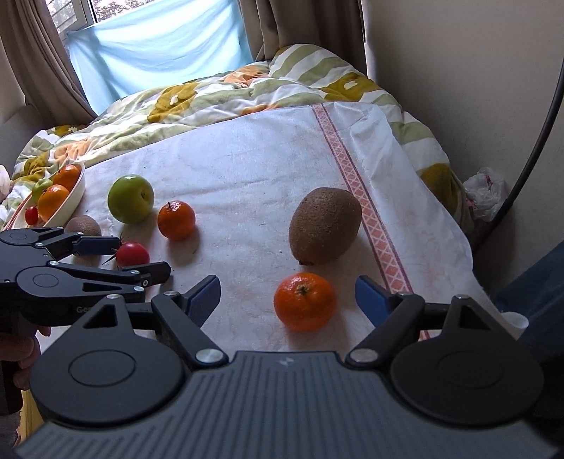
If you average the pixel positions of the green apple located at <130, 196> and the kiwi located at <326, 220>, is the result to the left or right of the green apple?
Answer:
right
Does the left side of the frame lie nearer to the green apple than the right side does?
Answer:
yes
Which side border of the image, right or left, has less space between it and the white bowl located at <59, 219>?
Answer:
left
